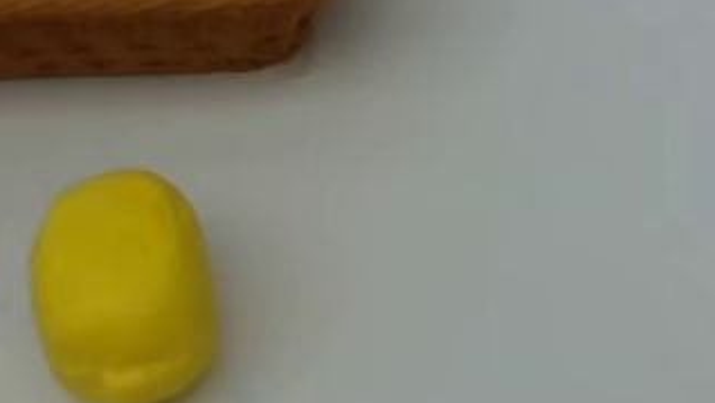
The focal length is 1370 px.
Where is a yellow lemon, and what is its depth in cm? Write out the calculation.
Position in the image: (122, 296)
Edge pixels: (35, 307), (210, 276)
Apparent size = √((210 - 35)² + (307 - 276)²) = 178 px
Physical size ≈ 5.4 cm
Depth = focal length · physical size / apparent size = 1370 · 5.4 / 178 = 41.6 cm
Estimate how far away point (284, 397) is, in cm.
44.6
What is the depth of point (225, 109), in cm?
53.5
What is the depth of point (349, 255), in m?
0.483
